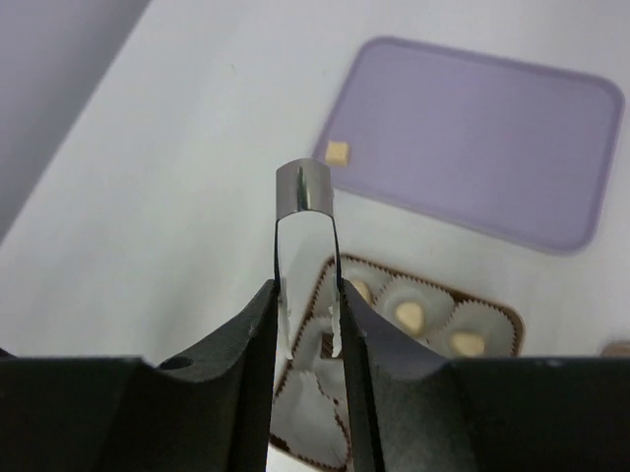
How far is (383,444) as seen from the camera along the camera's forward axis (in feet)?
0.206

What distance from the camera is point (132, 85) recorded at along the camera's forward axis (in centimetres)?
55.5

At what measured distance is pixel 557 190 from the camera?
0.404m

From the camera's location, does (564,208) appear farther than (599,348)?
Yes

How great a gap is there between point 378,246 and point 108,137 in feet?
1.315

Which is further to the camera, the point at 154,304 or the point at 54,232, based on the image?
the point at 54,232

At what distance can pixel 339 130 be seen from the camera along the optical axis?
47.2 cm

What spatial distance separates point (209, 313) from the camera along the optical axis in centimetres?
42.5

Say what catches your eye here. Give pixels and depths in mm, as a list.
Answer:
- tan cube [338,150]: 446 mm

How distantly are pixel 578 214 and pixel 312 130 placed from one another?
30.8 cm

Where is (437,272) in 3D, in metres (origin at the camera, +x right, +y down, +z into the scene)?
(0.129, 0.037, 0.399)

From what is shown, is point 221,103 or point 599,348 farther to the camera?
point 221,103

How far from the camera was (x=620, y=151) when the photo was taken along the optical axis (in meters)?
0.408

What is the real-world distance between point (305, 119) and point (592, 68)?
0.342 meters

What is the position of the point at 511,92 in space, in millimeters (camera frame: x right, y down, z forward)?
(234, -170, 449)

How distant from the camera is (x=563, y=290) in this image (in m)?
0.373

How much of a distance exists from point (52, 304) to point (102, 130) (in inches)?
9.63

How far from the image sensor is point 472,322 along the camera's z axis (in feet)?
1.171
